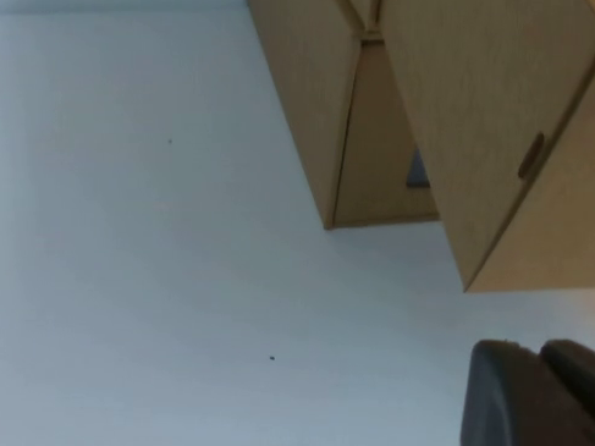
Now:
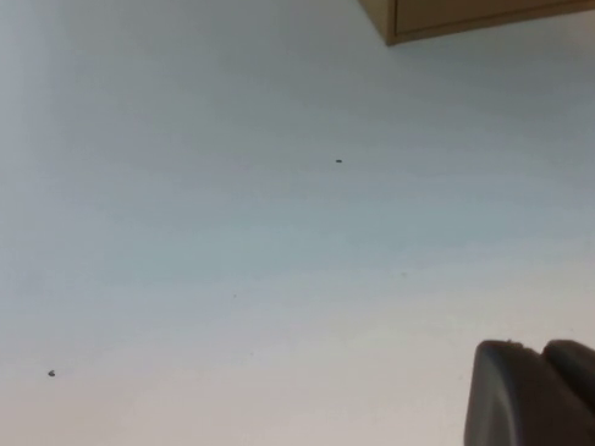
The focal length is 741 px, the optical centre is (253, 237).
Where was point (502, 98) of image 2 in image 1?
[417, 303]
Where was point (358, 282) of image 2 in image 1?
out of view
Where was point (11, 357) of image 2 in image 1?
out of view
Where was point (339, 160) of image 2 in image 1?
[274, 354]
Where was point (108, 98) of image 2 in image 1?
[73, 252]
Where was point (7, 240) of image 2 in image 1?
out of view
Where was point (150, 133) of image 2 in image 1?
[110, 300]
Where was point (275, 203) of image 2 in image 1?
[215, 395]
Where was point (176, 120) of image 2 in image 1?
[134, 287]
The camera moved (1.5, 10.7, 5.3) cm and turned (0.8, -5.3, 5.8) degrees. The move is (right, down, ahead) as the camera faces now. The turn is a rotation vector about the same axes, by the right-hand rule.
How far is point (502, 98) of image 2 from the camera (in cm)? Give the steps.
Same point in image 1: (417, 303)
Lens distortion: small
With the camera's turn undone = (417, 303) rotated by (-0.8, 5.3, -5.8) degrees = (497, 294)
Disparity in y = 294 - 98 = 196 px
Pixels from centre = 294 - 237 = 57 px
Depth = (focal length · move down - pixels from centre · move ahead) / disparity = (741 · 10.7 - 57 · 5.3) / 196 = (7928.7 - 302.1) / 196 = 7626.6 / 196 = 38.9 cm
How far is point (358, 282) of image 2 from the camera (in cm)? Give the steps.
Same point in image 1: out of view, so can't triangulate
Depth by eye ≈ 30.3 cm
